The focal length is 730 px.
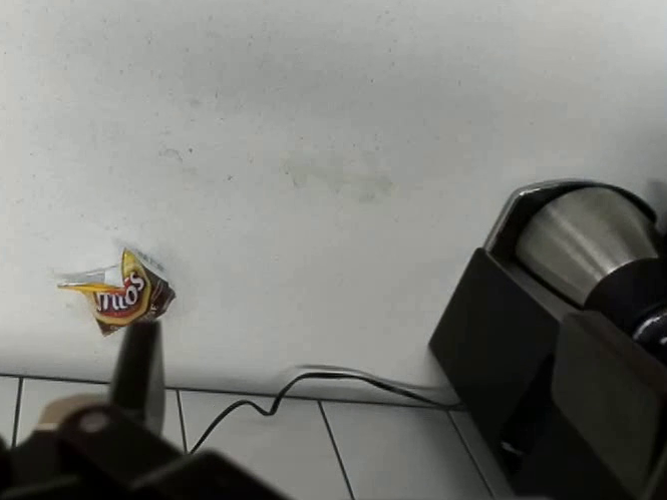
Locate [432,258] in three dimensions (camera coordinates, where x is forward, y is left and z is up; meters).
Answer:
(0.946, -0.121, -0.010)

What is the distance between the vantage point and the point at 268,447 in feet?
3.034

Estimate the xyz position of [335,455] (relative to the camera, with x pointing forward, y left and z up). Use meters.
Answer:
(0.956, -0.001, -0.267)

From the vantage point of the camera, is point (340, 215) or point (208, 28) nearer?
point (208, 28)

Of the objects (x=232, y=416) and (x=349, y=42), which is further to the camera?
(x=232, y=416)

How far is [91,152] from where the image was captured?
0.742 meters

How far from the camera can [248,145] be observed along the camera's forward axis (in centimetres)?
79.0

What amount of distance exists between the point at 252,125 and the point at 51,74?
212 mm

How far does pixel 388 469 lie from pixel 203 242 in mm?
390

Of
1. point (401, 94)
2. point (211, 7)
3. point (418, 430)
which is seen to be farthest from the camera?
point (418, 430)

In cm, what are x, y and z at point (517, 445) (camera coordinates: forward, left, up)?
(84.7, -19.9, -21.7)

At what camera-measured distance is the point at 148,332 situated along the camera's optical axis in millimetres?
149

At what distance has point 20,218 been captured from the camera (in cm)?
75.9

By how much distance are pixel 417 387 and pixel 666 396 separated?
0.957m

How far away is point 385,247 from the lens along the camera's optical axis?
0.916 m

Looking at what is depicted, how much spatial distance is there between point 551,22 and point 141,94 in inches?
17.10

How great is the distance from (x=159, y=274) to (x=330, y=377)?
305 mm

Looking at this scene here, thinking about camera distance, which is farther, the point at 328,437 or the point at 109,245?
the point at 328,437

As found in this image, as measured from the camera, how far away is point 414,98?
818 mm

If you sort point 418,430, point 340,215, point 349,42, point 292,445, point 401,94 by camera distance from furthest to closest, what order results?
point 418,430
point 292,445
point 340,215
point 401,94
point 349,42

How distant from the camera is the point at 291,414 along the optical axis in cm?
99.4

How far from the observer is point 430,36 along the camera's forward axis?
0.784 m

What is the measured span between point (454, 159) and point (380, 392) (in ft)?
1.190
